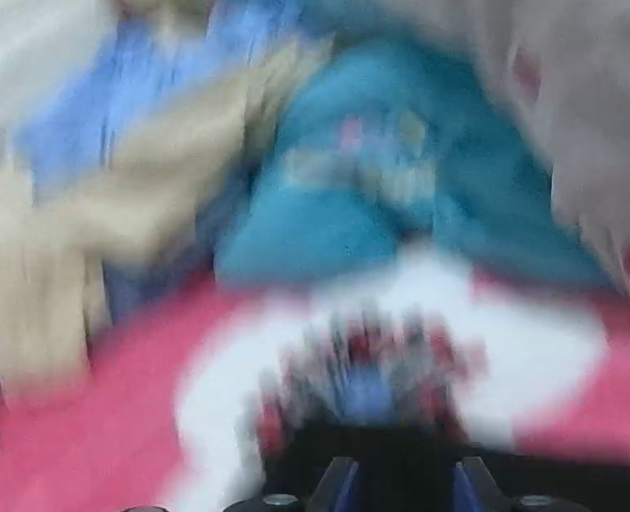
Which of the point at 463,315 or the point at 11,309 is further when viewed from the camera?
the point at 11,309

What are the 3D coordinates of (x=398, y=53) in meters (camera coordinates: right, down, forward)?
(0.045, -0.116, 0.336)

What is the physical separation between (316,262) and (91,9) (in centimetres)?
68.7

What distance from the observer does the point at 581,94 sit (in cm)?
20.3

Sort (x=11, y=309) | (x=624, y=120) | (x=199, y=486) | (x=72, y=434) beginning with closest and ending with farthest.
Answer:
(x=624, y=120)
(x=199, y=486)
(x=72, y=434)
(x=11, y=309)

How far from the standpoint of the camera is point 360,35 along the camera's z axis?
36.5cm

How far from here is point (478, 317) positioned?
28.7cm

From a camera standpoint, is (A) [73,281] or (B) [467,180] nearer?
(B) [467,180]

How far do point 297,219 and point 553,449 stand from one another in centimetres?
19.5

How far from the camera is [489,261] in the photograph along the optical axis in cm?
30.9

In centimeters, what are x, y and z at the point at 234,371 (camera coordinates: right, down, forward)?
(-4.3, 6.0, 31.8)

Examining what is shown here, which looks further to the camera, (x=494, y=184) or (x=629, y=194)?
(x=494, y=184)

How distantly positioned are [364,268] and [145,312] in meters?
0.156

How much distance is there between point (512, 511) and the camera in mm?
88

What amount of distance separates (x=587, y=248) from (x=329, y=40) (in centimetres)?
22.6

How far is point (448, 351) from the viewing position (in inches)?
10.85

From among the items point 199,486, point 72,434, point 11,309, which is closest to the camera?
point 199,486

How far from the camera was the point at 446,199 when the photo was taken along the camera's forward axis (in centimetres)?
32.5

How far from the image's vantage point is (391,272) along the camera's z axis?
1.114ft

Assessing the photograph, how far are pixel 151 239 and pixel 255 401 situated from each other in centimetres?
15.1

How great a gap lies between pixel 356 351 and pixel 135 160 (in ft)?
0.649

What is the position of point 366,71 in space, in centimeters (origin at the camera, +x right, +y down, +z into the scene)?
(2.8, -10.7, 34.6)

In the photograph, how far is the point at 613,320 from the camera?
0.844 feet
